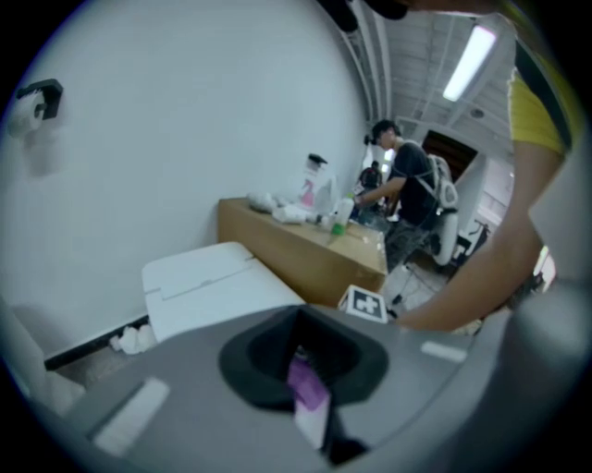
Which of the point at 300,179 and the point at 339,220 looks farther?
the point at 300,179

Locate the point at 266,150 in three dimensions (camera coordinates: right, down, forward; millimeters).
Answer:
(-195, -558, 795)

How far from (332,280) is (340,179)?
7.362 feet

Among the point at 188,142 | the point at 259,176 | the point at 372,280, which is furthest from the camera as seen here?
the point at 259,176

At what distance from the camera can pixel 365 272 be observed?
14.26 inches

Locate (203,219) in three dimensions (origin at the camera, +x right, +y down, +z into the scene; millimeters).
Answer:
(-485, -94, 644)

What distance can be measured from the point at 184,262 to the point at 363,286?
0.586 meters

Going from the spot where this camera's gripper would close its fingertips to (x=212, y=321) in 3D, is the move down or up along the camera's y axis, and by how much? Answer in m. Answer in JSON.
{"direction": "down", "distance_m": 0.154}

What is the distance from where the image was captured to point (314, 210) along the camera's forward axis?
76.8cm

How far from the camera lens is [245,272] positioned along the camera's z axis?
18.30 inches

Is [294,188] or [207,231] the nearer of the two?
[207,231]

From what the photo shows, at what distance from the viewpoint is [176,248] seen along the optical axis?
56.0cm

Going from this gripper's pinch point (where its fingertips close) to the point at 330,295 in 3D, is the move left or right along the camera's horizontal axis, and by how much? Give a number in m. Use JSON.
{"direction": "right", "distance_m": 0.100}

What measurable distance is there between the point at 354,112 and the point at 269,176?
6.637ft

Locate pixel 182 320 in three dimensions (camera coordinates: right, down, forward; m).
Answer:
(-0.276, 0.200, 0.251)

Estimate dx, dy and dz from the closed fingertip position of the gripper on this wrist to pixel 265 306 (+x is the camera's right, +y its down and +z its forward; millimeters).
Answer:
(-98, 144, 261)

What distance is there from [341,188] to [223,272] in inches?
99.63

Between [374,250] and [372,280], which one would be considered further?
[374,250]

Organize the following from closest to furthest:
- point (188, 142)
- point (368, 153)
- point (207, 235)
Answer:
point (188, 142) < point (207, 235) < point (368, 153)

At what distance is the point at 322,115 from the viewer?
108.2cm

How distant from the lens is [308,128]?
3.339 ft

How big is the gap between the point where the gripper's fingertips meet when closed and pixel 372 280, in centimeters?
32.6

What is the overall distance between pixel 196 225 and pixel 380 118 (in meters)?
3.411

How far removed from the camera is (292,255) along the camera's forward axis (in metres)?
0.477

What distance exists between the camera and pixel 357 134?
6.902 feet

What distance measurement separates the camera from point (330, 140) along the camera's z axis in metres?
1.418

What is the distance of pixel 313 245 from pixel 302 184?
1.023m
